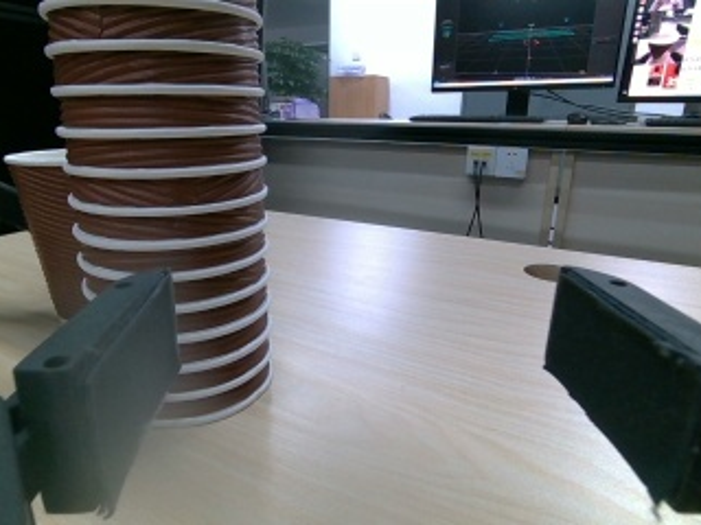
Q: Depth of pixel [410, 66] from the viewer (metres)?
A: 4.24
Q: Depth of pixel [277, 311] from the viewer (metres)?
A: 0.33
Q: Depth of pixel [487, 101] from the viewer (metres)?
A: 1.95
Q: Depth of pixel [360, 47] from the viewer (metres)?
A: 4.44
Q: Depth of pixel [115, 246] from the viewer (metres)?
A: 0.18
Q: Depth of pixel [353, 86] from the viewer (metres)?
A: 4.34
